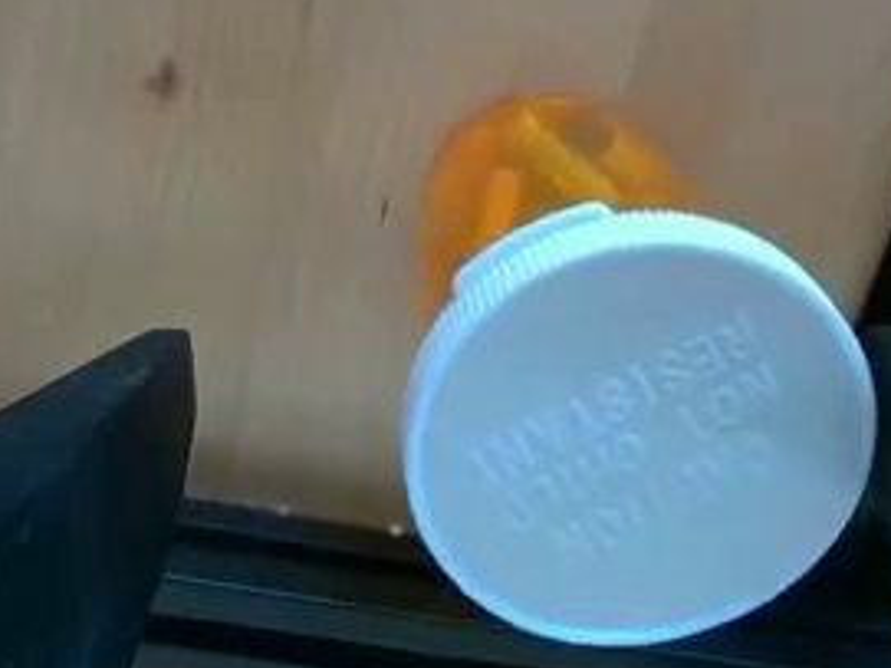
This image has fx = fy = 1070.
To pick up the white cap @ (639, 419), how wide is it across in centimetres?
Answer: The real-world width of the white cap @ (639, 419) is close to 4.3 cm.
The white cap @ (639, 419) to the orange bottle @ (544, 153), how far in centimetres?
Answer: The white cap @ (639, 419) and the orange bottle @ (544, 153) are 6.4 cm apart.
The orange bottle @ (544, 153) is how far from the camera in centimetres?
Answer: Measured from the camera, the orange bottle @ (544, 153) is 15.6 cm away.
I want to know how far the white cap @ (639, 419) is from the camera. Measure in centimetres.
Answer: Seen from the camera, the white cap @ (639, 419) lies at a depth of 9.8 cm.
